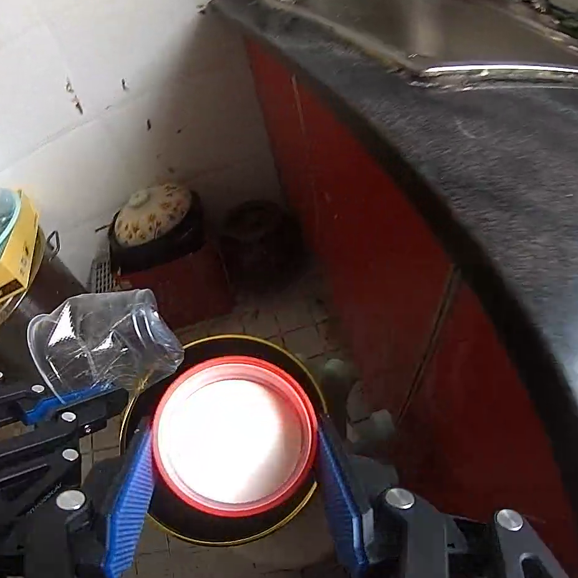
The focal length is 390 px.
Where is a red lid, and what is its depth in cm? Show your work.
Pixel: (235, 426)
Edge pixels: (153, 436), (315, 436)
Span in the image = 315 - 153 = 162 px
Real span ≈ 5.0 cm
Distance = focal length × real span / span in the image = 390 × 5.0 / 162 = 12.0 cm
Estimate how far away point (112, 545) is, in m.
0.068
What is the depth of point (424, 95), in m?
0.203
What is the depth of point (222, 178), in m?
1.026
